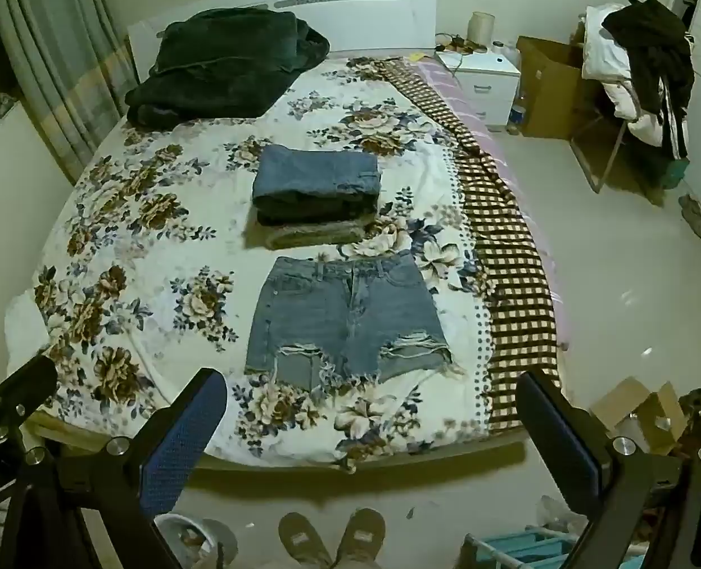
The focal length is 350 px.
**Question:** Say the depth of the floral bedspread at pixel (149, 239). I need it in m.
**Answer:** I'd say 1.02 m.

**Question:** What is the Euclidean distance between the floral bedspread at pixel (149, 239) and the spot at (489, 128)? I need it in m.
**Answer:** I'd say 2.08 m.

**Question:** So which is further, the spot at (331, 5) or the spot at (388, 163)?
**Answer:** The more distant is the spot at (331, 5).

**Question:** Please tell me the depth of the spot at (489, 128) as seen from the camera. I need it in m.
**Answer:** It's roughly 2.01 m from the lens.

**Question:** What's the depth of the spot at (437, 70) in this frame? I need it in m.
**Answer:** Somewhere near 1.54 m.

**Question:** I'd like the distance from the camera to the spot at (276, 37). I need it in m.
**Answer:** Looks like 1.44 m.

**Question:** The spot at (503, 109) is how far from the camera? I need it in m.
**Answer:** Roughly 1.87 m from the viewpoint.

**Question:** Between the spot at (313, 418) and the spot at (388, 163), what's the distance? I need it in m.
**Answer:** About 0.84 m.

